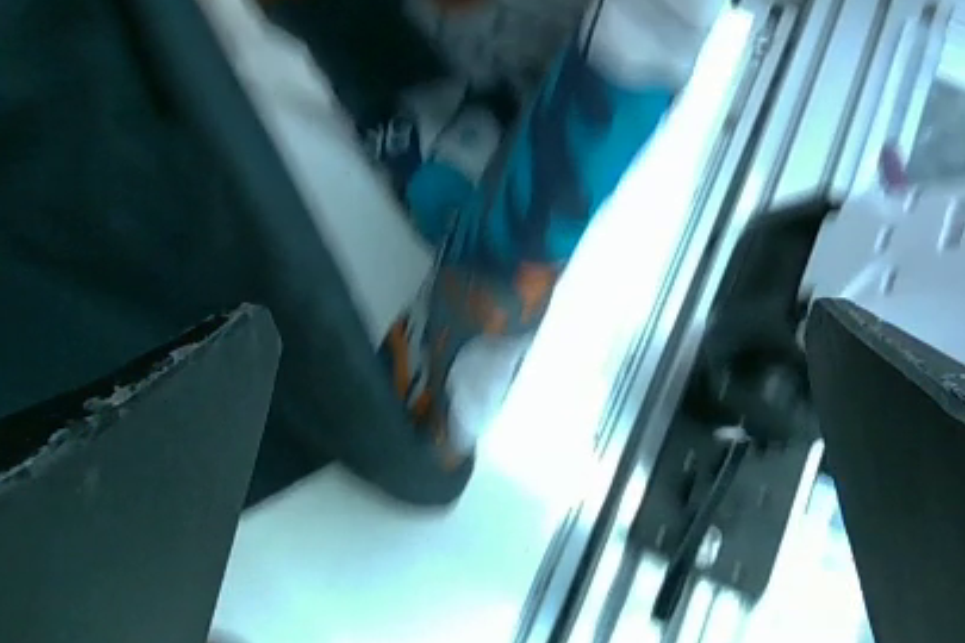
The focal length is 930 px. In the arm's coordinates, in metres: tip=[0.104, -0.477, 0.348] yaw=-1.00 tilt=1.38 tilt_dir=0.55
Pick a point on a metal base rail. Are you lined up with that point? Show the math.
Metal base rail: at (668, 353)
Where the gripper would land if it went straight down: (463, 589)
Error right in the picture ≈ 0.106 m
Error up in the picture ≈ 0.120 m
Picture right, in the arm's axes = (cos(yaw), sin(yaw)) = (cos(-1.00), sin(-1.00)) = (0.540, -0.841)
Picture up, in the arm's axes = (-sin(yaw), cos(yaw)) = (0.841, 0.540)
Move = error right × picture right + error up × picture up = 0.106 × (0.540, -0.841) + 0.120 × (0.841, 0.540) = (0.158, -0.024) m
Goal = tip + move = (0.104, -0.477) + (0.158, -0.024) = (0.262, -0.501) m
Length of the move = √(0.158² + (-0.024)²) = 0.160 m
Lined up (within 0.02 m)? 0.160 ≥ 0.02, so no
